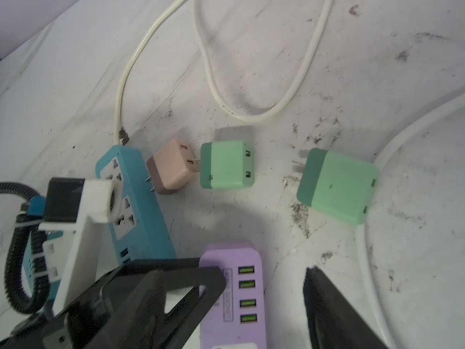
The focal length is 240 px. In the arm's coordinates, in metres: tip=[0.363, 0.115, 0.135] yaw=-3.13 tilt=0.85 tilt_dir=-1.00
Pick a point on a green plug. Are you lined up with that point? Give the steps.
Green plug: at (339, 179)
Where the gripper would land, going straight down: (306, 239)
Gap right in the picture ≈ 0.033 m
Gap up in the picture ≈ 0.044 m
Picture right, in the arm's axes = (cos(yaw), sin(yaw)) = (cos(-3.13), sin(-3.13)) = (-1.000, -0.012)
Picture up, in the arm's axes = (-sin(yaw), cos(yaw)) = (0.012, -1.000)
Move = gap right * picture right + gap up * picture up = 0.033 * (-1.000, -0.012) + 0.044 * (0.012, -1.000) = (-0.032, -0.044) m
Goal = tip + move = (0.363, 0.115) + (-0.032, -0.044) = (0.331, 0.071) m
Distance to move = sqrt((-0.032)^2 + (-0.044)^2) = 0.054 m
Lined up (within 0.02 m)? 0.054 >= 0.02, so no
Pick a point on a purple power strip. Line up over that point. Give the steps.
Purple power strip: at (232, 326)
Where the gripper would land, going straight down: (306, 239)
Gap right in the picture ≈ -0.048 m
Gap up in the picture ≈ -0.054 m
Picture right, in the arm's axes = (cos(yaw), sin(yaw)) = (cos(-3.13), sin(-3.13)) = (-1.000, -0.012)
Picture up, in the arm's axes = (-sin(yaw), cos(yaw)) = (0.012, -1.000)
Move = gap right * picture right + gap up * picture up = -0.048 * (-1.000, -0.012) + (-0.054) * (0.012, -1.000) = (0.047, 0.055) m
Goal = tip + move = (0.363, 0.115) + (0.047, 0.055) = (0.410, 0.170) m
Distance to move = sqrt(0.047^2 + 0.055^2) = 0.072 m
Already lined up (within 0.02 m)? 0.072 >= 0.02, so no
